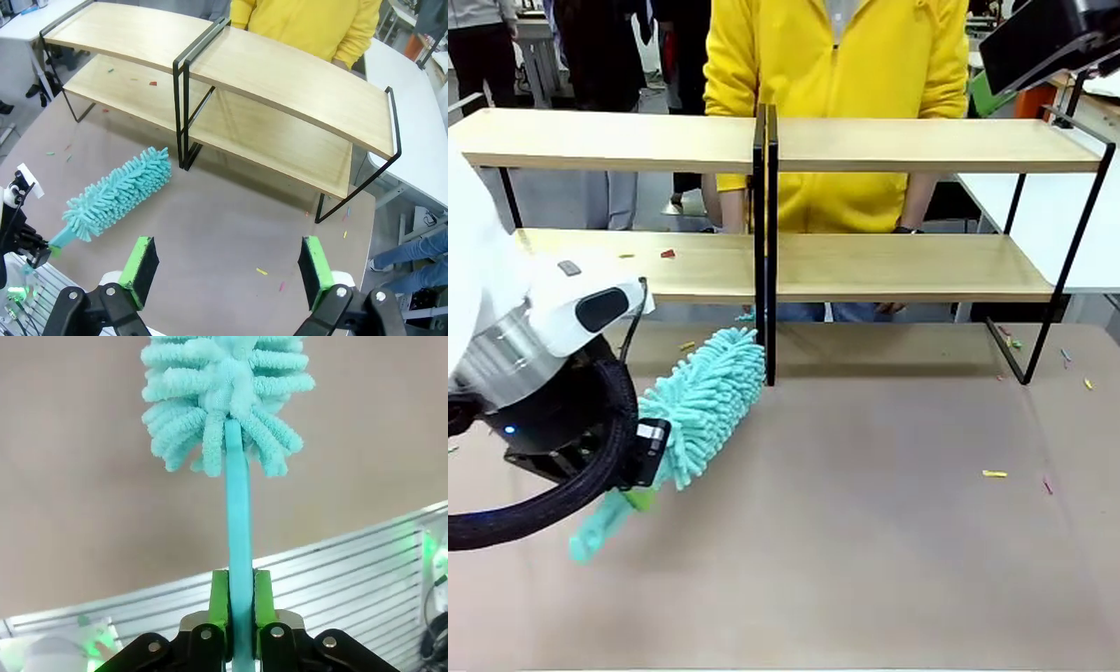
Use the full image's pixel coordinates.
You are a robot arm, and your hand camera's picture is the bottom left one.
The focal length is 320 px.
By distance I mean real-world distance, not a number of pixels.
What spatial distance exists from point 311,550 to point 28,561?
408 mm

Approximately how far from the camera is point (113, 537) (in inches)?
11.92

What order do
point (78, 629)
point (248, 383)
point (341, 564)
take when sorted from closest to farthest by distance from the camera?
point (248, 383), point (78, 629), point (341, 564)

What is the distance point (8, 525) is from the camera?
279mm

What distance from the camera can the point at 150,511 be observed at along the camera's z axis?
30.5cm

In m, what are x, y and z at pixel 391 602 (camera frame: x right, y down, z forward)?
(0.334, 0.196, 0.562)

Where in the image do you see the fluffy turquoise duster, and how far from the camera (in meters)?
(224, 372), 0.108 meters

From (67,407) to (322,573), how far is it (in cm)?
45.2

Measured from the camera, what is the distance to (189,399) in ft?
0.39

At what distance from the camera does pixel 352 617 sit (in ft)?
1.81

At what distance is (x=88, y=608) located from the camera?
45.5cm

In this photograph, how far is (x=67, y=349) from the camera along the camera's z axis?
0.850 ft

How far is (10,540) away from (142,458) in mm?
166

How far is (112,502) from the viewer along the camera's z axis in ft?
0.97

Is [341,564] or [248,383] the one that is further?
[341,564]

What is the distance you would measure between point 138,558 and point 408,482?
12.88 inches

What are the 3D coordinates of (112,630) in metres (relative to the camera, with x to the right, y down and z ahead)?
(-0.181, 0.201, 0.467)

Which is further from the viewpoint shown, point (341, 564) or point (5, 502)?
point (341, 564)
